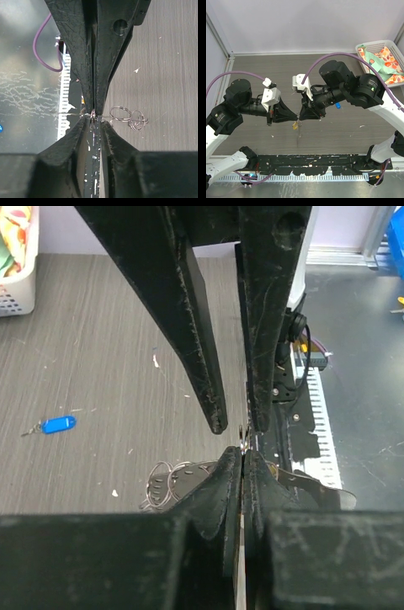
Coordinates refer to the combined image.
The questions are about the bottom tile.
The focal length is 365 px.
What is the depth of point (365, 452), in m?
0.558
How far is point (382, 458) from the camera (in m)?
0.555
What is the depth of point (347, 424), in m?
0.583
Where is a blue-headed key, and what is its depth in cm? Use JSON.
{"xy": [57, 425], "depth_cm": 54.3}
